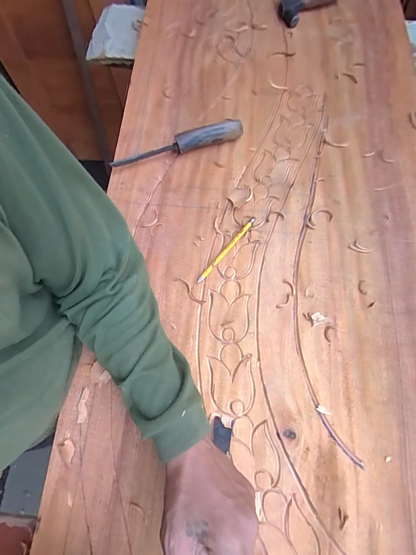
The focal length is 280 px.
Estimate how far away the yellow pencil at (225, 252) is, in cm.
45.1
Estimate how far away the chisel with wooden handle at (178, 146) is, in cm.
50.1
